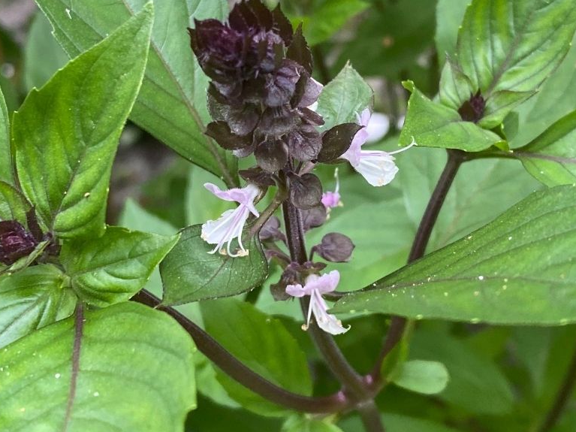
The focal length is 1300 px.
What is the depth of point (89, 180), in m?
0.197
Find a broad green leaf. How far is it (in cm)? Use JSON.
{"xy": [562, 268], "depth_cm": 17.7}
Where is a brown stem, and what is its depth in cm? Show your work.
Location: (420, 247)
Edges: (376, 379), (454, 150)
Span in the image = √((454 − 376)² + (379 − 150)²) = 242 px
Actual span ≈ 4.3 cm
Distance = focal length × actual span / span in the image = 1300 × 4.3 / 242 = 23.1 cm
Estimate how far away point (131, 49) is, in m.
0.189
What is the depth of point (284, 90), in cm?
19.1
